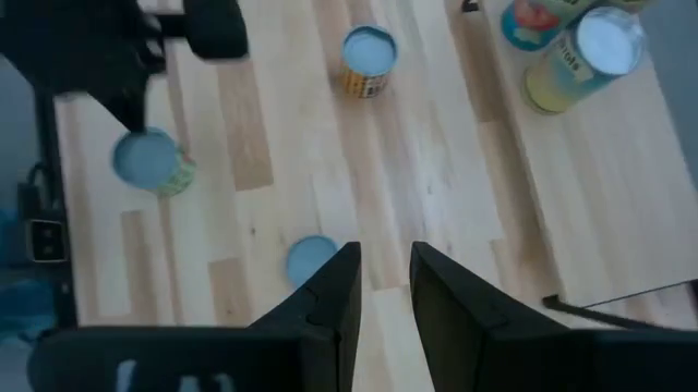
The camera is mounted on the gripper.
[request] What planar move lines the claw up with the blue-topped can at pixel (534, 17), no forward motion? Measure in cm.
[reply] right by 18.4 and up by 10.6
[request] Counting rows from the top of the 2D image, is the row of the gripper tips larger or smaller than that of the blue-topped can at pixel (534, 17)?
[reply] larger
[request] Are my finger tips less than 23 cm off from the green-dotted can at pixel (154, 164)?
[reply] no
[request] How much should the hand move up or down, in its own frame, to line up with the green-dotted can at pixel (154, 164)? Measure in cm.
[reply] down by 3.7
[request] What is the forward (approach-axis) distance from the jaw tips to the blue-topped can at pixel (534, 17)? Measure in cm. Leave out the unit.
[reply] 33.3
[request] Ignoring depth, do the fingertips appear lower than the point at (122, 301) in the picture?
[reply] no
